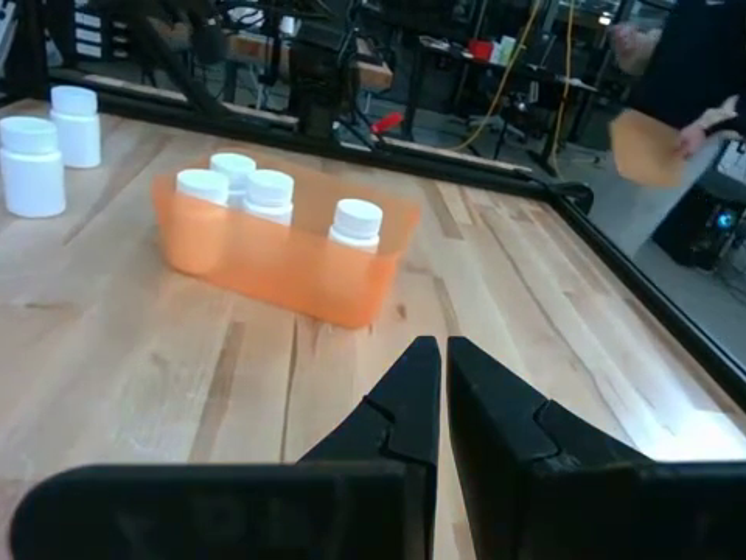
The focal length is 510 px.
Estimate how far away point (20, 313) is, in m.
0.30
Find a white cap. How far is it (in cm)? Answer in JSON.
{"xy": [28, 133], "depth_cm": 36.8}
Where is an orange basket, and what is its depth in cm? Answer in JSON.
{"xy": [274, 262], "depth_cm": 36.2}
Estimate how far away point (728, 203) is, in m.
3.00
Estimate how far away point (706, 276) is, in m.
3.07
